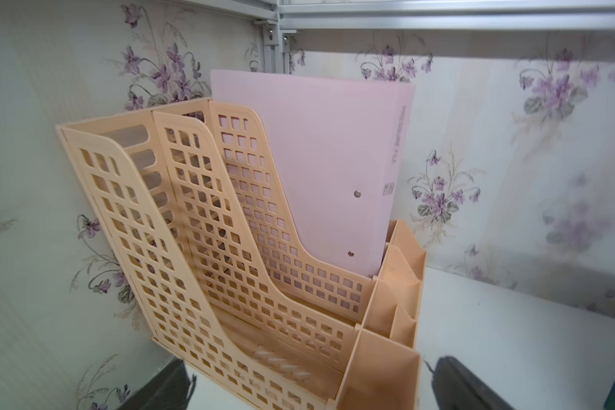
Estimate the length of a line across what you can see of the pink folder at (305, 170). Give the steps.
Actual size ≈ 19.4 cm
Endpoints: (301, 241), (312, 78)
Size in pixels = sqrt((312 - 301)^2 + (241 - 78)^2) = 163 px
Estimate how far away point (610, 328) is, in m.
0.402
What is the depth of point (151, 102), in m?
0.289
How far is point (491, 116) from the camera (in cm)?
39.5
